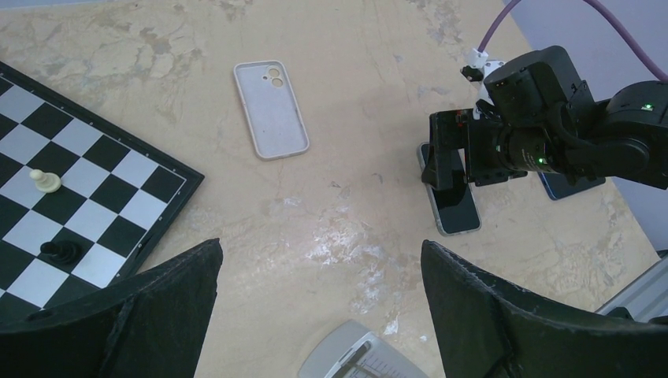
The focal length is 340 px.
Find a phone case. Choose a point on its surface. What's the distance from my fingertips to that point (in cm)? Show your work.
Where the fingertips would meet: at (320, 247), depth ≈ 14.8 cm
Phone case: at (279, 135), depth ≈ 47.5 cm
Forward = object depth − fingertip depth = 47.5 − 14.8 = 32.7 cm
Right of the fingertips ≈ -7.6 cm
Down from the fingertips ≈ -10.3 cm
Distance = √(forward² + right² + down²) = √(32.7² + (-7.6)² + (-10.3)²) = 35.1 cm
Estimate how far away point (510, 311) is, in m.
0.073
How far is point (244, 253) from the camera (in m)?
0.415
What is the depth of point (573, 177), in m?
0.323
